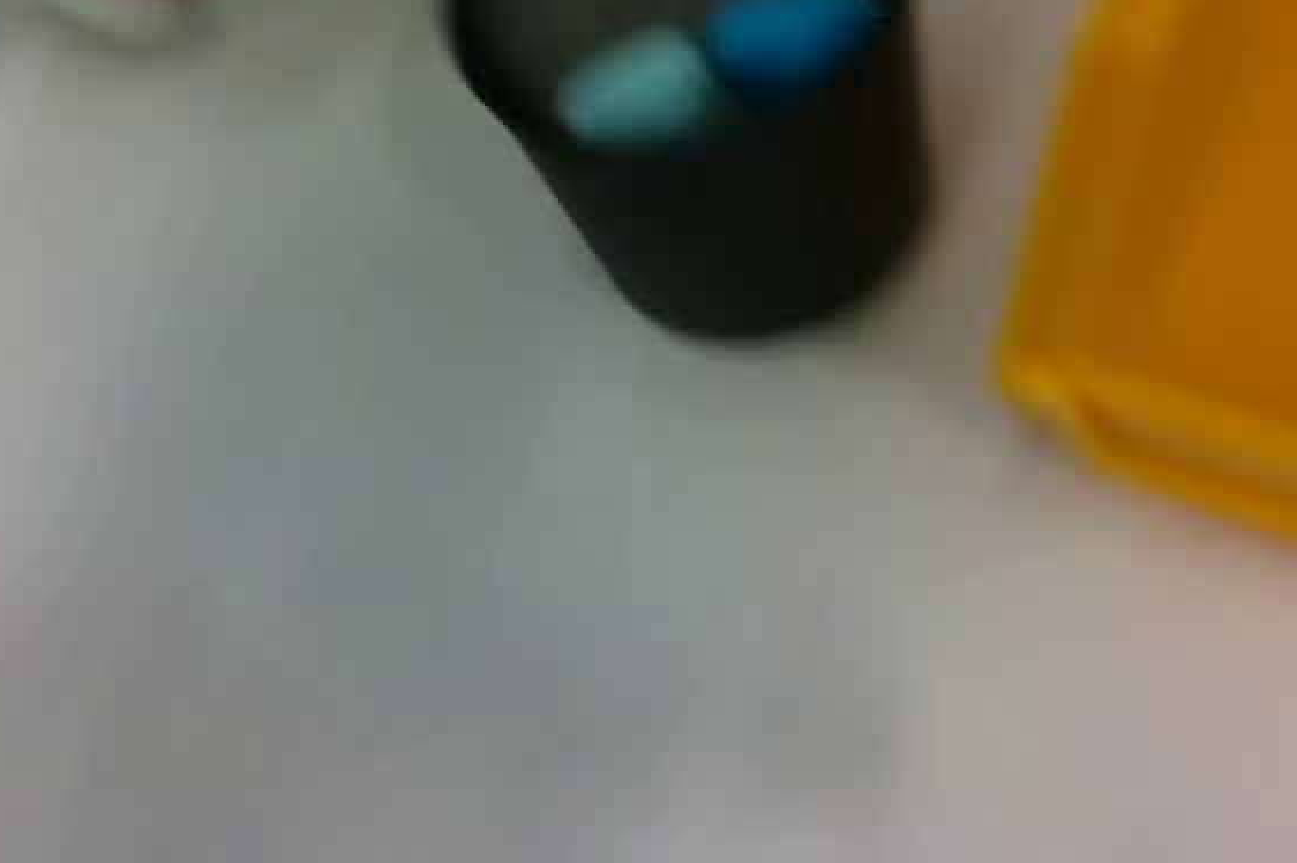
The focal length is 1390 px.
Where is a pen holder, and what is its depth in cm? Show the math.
Position in the image: (744, 218)
Endpoints: (455, 55), (914, 40)
Size in pixels = sqrt((914 - 455)^2 + (55 - 40)^2) = 459 px
Actual size: about 8.3 cm
Depth = focal length * actual size / size in pixels = 1390 * 8.3 / 459 = 25.1 cm
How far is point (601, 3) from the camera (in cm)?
28.9
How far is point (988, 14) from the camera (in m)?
0.331
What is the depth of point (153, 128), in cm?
39.2
